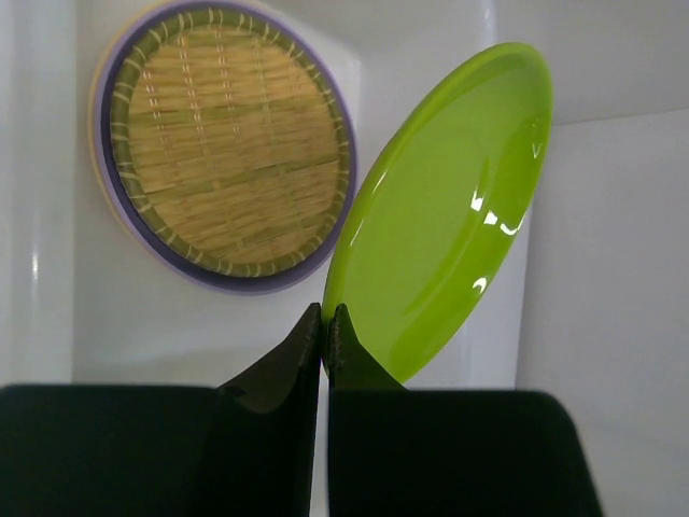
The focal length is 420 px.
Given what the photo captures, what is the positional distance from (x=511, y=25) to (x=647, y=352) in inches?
20.54

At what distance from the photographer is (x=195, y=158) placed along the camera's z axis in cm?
27.1

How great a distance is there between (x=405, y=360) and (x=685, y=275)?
0.604 meters

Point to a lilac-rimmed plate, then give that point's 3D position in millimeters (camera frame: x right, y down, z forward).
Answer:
(163,260), at (-108, -1, 250)

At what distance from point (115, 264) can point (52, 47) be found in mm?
128

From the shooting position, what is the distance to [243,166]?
0.297 m

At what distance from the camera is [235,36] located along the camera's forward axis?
282mm

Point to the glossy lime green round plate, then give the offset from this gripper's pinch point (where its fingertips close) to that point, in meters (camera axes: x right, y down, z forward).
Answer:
[441, 215], offset (0.052, -0.039, 0.050)

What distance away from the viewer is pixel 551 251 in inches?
28.67

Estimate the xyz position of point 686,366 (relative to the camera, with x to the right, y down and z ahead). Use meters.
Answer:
(0.490, 0.150, 0.600)

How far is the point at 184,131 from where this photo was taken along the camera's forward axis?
265mm

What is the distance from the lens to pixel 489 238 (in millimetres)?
226

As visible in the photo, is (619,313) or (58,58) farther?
(619,313)

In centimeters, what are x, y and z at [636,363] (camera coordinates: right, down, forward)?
(44.8, 15.5, 64.1)

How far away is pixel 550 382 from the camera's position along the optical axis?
0.727 m

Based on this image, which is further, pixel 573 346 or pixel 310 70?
pixel 573 346

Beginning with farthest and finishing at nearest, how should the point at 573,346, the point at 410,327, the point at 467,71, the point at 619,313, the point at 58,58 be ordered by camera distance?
the point at 573,346
the point at 619,313
the point at 58,58
the point at 410,327
the point at 467,71

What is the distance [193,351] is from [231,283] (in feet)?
0.234

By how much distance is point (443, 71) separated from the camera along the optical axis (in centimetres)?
35.4
